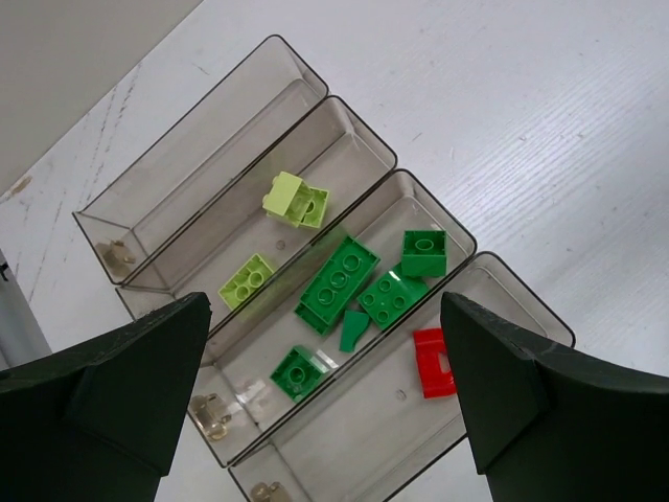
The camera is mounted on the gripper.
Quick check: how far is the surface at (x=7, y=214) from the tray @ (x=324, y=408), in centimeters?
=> 40.3 centimeters
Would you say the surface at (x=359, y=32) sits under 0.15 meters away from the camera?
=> No
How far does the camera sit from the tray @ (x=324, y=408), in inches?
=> 12.8 inches
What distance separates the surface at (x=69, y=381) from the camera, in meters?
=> 0.075 meters
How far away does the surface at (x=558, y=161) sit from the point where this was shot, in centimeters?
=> 31.0 centimeters
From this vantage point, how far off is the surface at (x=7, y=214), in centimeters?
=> 44.0 centimeters
